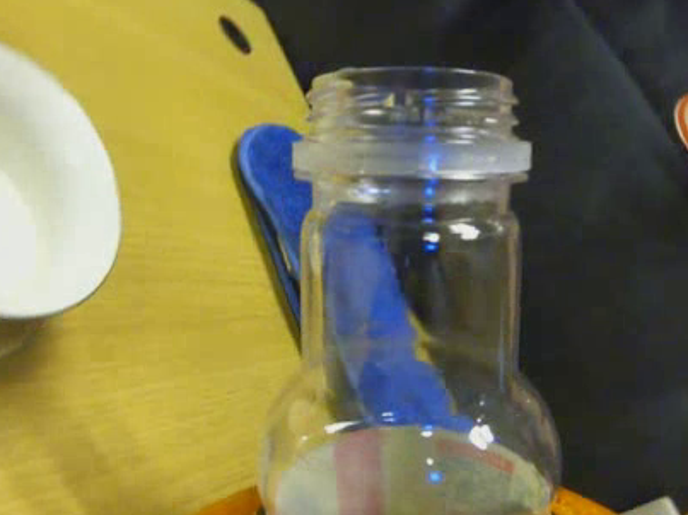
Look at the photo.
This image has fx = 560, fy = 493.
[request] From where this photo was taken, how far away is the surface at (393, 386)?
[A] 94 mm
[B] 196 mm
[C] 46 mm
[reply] A
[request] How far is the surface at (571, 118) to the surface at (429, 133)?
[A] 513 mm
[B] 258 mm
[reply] A
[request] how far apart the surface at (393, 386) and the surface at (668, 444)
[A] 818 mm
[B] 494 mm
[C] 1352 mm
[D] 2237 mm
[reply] B
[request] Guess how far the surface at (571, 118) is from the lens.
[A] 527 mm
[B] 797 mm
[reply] A
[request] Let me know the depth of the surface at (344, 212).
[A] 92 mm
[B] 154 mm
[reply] A
